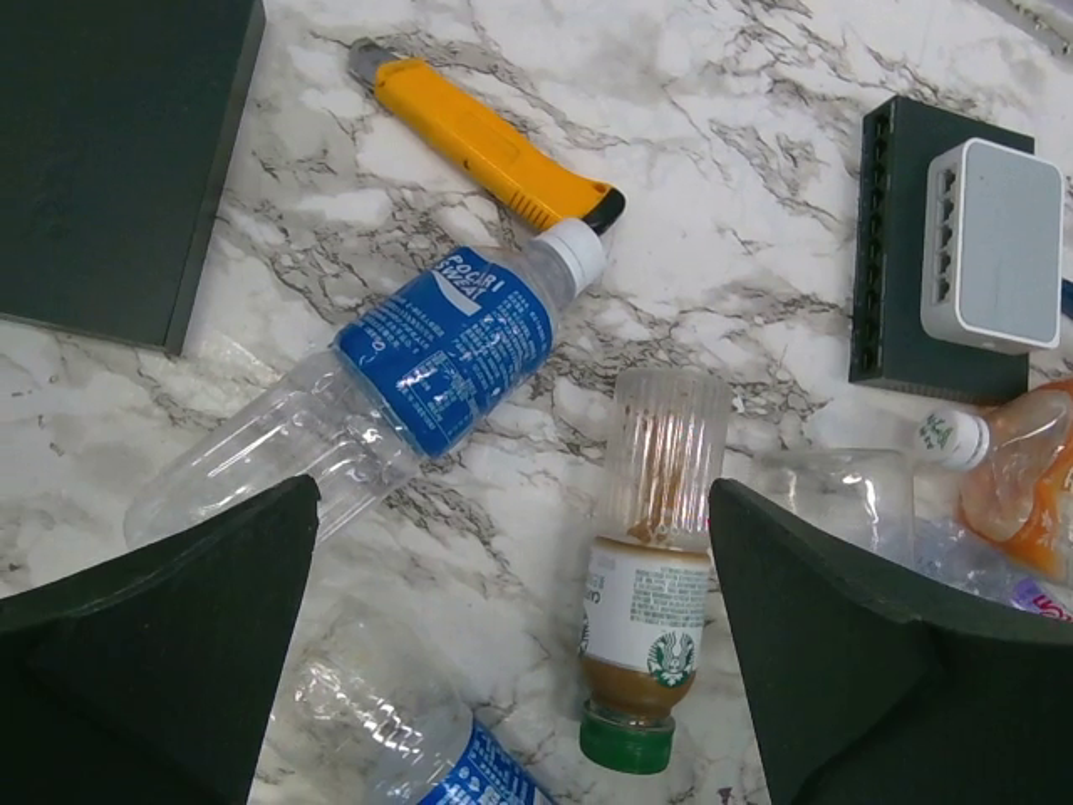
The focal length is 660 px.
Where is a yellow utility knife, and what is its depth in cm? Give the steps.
Location: (453, 121)
Edges: (349, 59), (605, 228)
Size in the image = √((605 − 349)² + (228 − 59)²) = 307 px
True size ≈ 14.3 cm
Depth = focal length × true size ÷ size in the image = 660 × 14.3 ÷ 307 = 30.7 cm
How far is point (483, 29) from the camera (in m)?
0.323
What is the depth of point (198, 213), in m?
0.261
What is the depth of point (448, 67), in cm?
31.7
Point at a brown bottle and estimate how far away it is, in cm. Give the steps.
Location: (646, 594)
Edges: (625, 772), (672, 370)
Size in the image = √((672 − 625)² + (772 − 370)²) = 405 px
True size ≈ 16.9 cm
Depth = focal length × true size ÷ size in the image = 660 × 16.9 ÷ 405 = 27.5 cm
